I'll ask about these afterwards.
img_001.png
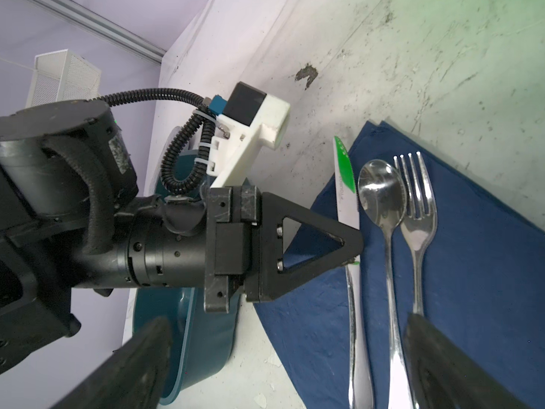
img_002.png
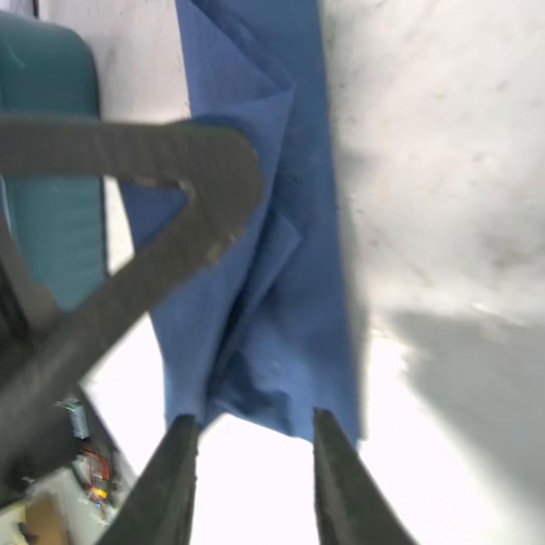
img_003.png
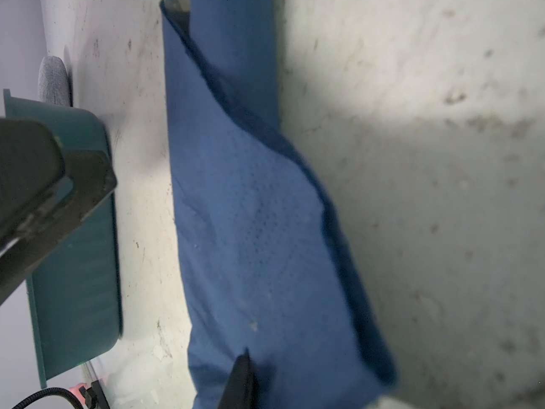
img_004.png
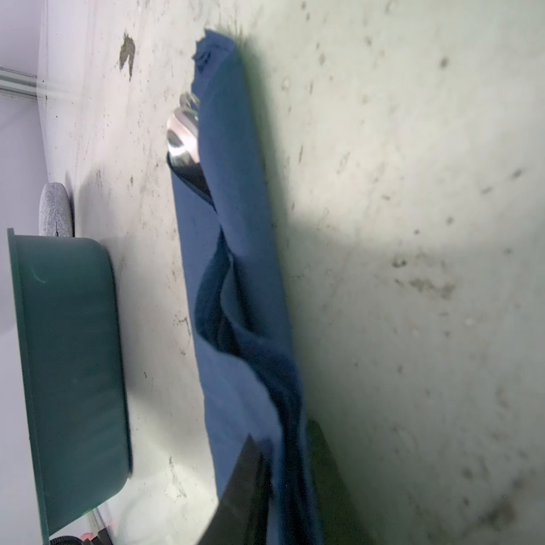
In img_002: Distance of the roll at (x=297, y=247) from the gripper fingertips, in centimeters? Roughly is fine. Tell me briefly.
Looks like 5 centimeters.
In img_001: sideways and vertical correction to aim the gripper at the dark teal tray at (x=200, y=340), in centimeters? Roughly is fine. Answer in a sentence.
Shift 8 centimeters left and 14 centimeters down.
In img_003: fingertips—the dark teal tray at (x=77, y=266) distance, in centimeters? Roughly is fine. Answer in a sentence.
It's 21 centimeters.
